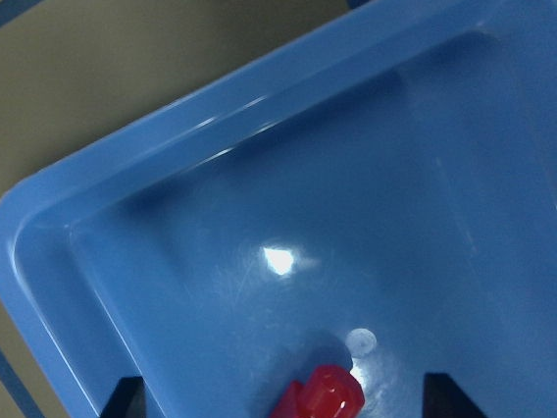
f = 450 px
- Tell me the sideways distance I'd have to cover to line up with the red block. I need it in m.
- right: 0.018 meters
- How far in front of the end effector tip, along its axis, is the red block, in m?
- about 0.040 meters
